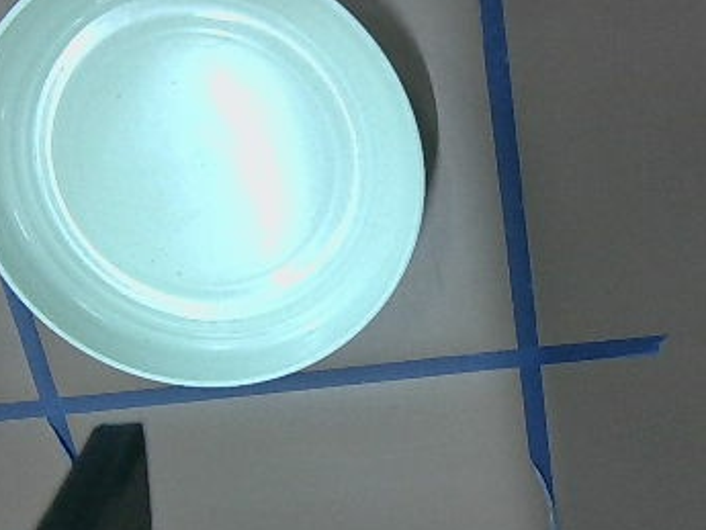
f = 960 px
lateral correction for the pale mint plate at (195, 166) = Left: 0.091 m.
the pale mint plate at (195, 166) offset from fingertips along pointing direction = 0.264 m.
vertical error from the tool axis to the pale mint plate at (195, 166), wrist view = Up: 0.003 m.
